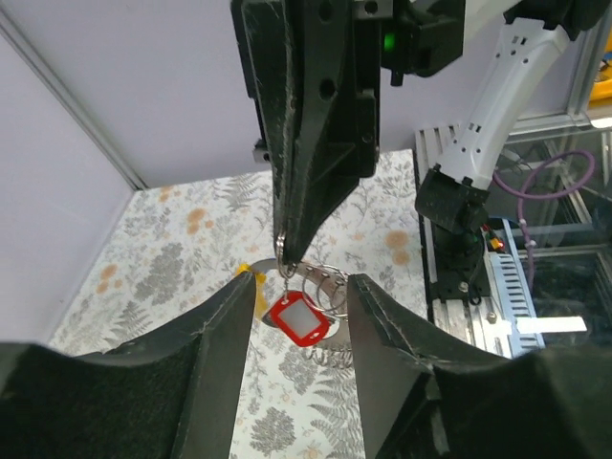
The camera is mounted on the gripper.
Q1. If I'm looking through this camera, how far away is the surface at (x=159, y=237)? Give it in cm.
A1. 82.6 cm

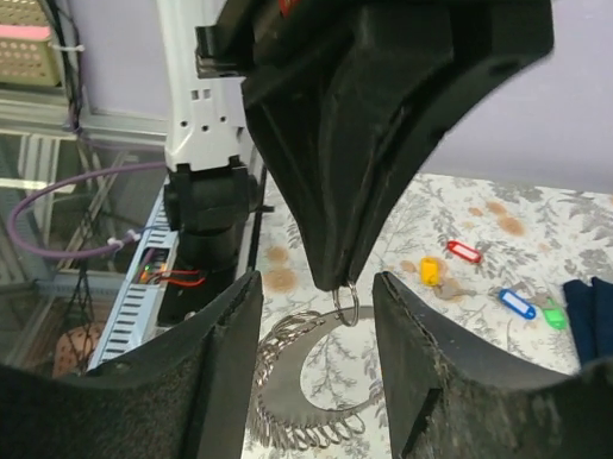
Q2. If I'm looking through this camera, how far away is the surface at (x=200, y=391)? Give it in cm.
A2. 7.2 cm

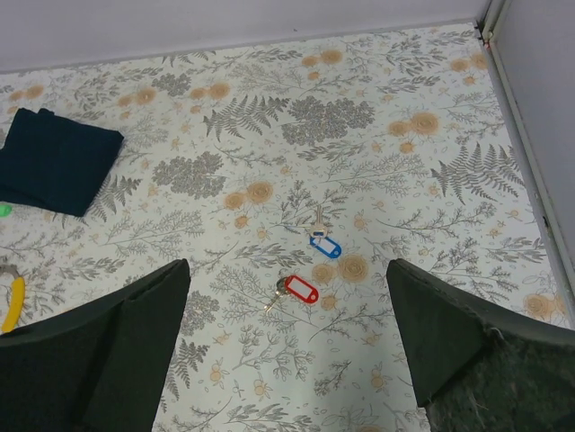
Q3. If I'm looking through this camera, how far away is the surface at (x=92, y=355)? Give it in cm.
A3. 7.7 cm

